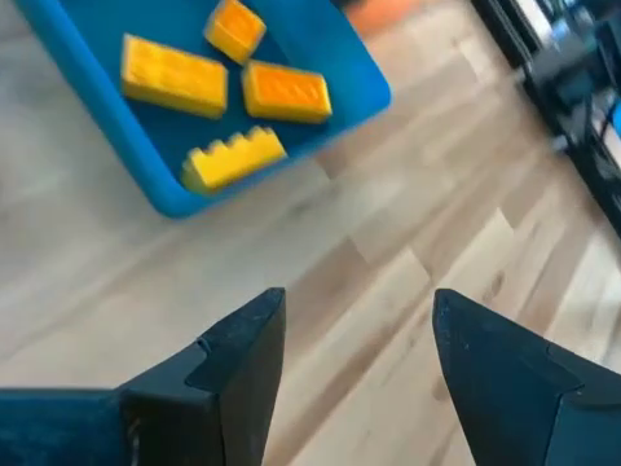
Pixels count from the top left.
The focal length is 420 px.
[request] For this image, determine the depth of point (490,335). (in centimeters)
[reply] ~7.6 cm
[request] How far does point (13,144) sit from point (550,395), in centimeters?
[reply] ~28.3 cm
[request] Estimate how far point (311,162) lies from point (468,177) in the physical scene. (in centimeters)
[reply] ~19.4 cm
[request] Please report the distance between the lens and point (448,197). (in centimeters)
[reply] ~41.3 cm
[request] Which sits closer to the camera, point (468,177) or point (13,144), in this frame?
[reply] Point (13,144)
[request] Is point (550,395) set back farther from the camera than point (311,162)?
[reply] No
